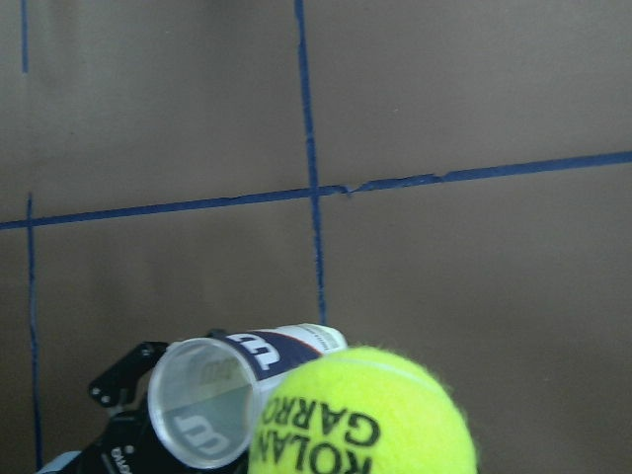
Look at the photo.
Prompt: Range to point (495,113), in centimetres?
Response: I'd estimate 43.4 centimetres.

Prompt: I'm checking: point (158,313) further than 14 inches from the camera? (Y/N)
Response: Y

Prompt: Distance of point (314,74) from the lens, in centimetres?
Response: 49.1 centimetres.

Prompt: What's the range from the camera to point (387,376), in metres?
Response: The depth is 0.129 metres.

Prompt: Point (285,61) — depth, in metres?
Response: I'd estimate 0.502 metres.

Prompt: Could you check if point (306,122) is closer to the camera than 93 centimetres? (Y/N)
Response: Y

